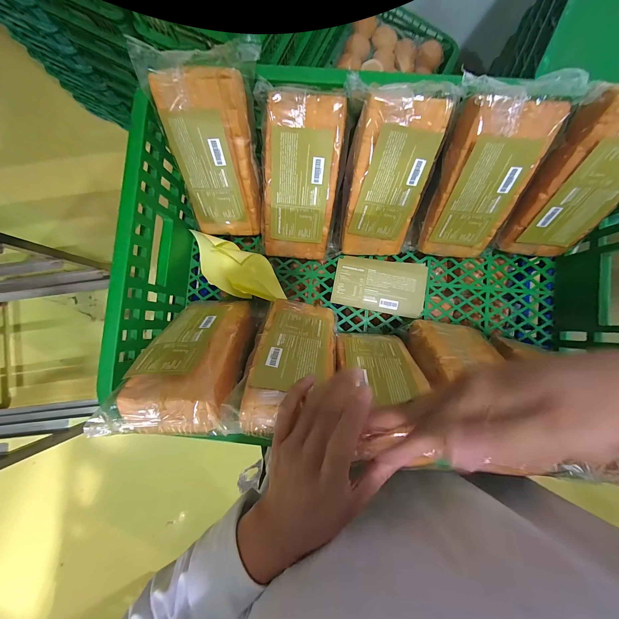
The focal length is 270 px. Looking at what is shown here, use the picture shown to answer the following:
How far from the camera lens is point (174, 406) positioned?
244 millimetres

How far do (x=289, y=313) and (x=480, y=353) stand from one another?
0.245 m

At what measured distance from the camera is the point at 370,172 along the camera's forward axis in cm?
31.1

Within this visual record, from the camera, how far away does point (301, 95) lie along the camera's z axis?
287mm

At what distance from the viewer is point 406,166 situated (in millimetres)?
305

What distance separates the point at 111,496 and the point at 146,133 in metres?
1.898

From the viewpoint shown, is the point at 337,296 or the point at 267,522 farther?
the point at 337,296

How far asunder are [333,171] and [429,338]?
241mm

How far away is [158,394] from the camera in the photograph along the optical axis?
0.246 m

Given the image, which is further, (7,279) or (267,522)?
(7,279)

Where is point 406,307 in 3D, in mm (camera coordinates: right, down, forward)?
(152, -3, 416)

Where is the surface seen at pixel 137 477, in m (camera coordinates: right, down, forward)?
(-0.994, 0.973, 1.540)

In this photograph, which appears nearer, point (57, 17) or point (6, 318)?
point (57, 17)

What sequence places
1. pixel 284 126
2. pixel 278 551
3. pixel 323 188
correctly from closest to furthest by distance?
pixel 278 551 → pixel 284 126 → pixel 323 188

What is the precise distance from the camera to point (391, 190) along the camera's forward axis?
323mm

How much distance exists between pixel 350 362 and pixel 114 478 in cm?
181.3

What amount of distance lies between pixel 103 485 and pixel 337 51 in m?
2.234

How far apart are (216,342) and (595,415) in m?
0.305

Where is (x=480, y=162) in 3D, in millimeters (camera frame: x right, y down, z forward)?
(188, -161, 292)

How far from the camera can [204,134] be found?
0.964 feet

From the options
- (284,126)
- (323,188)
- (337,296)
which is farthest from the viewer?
(337,296)

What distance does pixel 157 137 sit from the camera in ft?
1.086

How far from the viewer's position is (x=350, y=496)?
0.690ft
